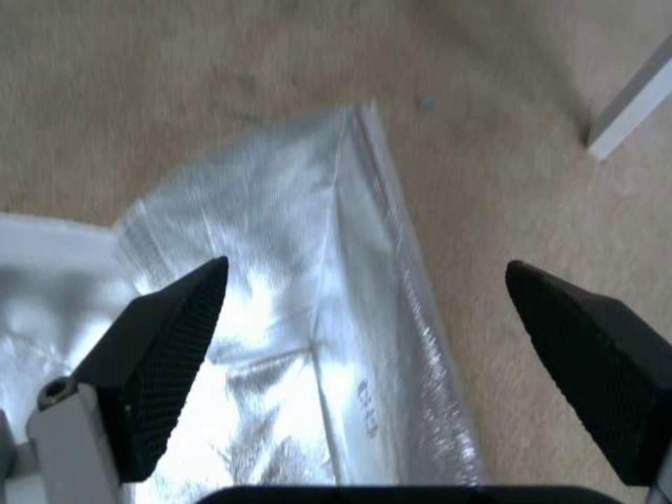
Question: Along the viewing direction, how far away is the point at [338, 102]? Round it. Write numbers in words.
Answer: fifty-four centimetres

Question: Along the viewing direction, how far away is the point at [99, 115]? Round it. Write numbers in words.
Answer: forty-seven centimetres

Question: Along the viewing direction, how far away is the point at [471, 271]? Round it. Write numbers in words.
Answer: forty-four centimetres

Question: Along the viewing direction, how far away is the point at [453, 101]? Round it. Write numbers in words.
Answer: fifty-seven centimetres

